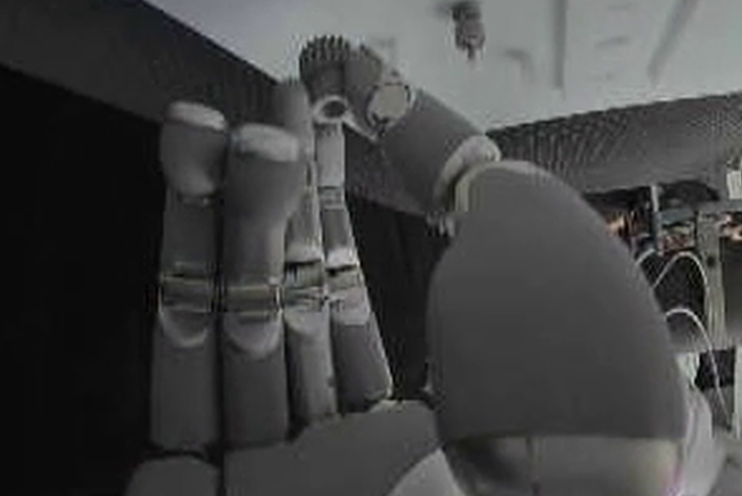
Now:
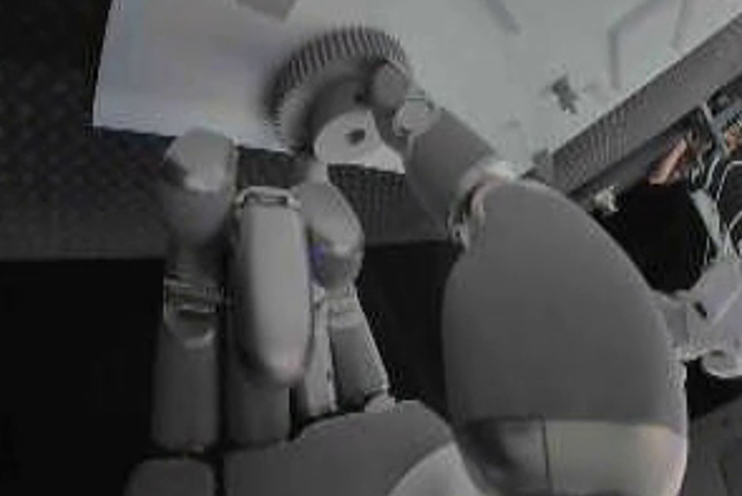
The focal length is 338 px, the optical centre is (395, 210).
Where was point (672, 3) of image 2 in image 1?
out of view
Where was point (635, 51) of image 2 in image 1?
[588, 31]
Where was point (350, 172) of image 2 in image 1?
[139, 8]
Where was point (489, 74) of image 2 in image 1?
out of view
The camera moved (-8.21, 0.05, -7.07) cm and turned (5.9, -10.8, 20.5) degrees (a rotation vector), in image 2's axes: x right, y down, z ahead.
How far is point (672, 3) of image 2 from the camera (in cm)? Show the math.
In image 1: out of view, so can't triangulate
Depth: about 16.2 cm
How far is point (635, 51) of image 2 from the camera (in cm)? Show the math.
In image 1: (588, 31)
Lens distortion: too large to triangulate
Depth: about 20.4 cm
